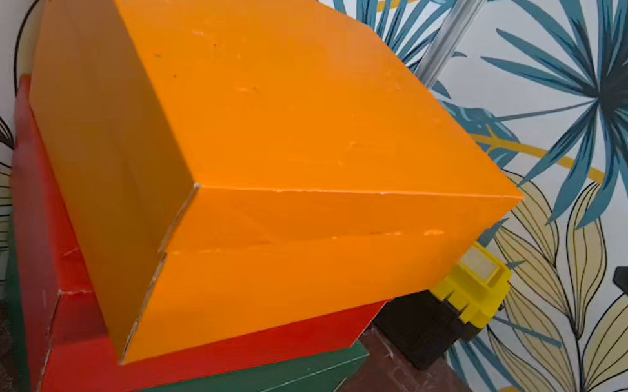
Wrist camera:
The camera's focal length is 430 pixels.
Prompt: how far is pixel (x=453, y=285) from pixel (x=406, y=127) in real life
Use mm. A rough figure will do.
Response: 408mm

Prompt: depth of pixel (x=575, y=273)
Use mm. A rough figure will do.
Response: 740mm

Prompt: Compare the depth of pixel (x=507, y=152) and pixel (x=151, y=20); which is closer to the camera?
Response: pixel (x=151, y=20)

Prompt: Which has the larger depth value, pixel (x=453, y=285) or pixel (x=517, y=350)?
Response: pixel (x=517, y=350)

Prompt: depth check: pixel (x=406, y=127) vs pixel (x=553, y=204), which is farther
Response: pixel (x=553, y=204)

